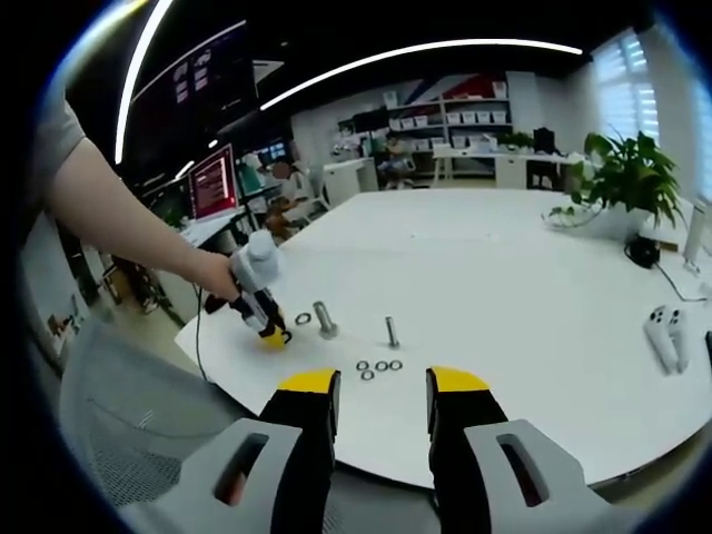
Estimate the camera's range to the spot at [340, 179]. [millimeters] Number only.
3788
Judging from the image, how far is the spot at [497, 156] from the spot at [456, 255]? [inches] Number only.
106.5
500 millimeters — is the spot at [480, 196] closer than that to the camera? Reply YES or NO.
NO
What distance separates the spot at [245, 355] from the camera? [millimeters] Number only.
380
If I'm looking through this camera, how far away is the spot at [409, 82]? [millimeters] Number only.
4375
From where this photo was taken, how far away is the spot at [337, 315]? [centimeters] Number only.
44.3
